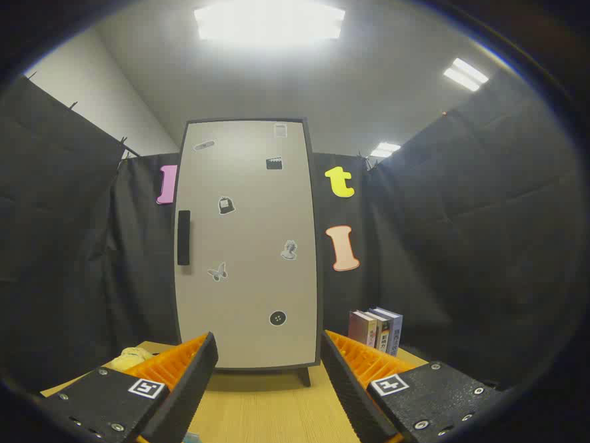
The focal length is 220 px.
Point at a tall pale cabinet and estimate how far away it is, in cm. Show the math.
Position in the image: (248, 243)
Edge pixels: (175, 253), (316, 250)
Size in the image = sqrt((316 - 175)**2 + (253 - 250)**2) = 141 px
Actual size ~ 34.2 cm
Depth = focal length * actual size / size in the image = 220 * 34.2 / 141 = 53.4 cm
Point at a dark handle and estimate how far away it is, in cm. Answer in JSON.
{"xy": [183, 238], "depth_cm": 49.5}
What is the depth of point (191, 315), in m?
0.480
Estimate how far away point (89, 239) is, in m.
1.037
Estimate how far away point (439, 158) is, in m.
0.724
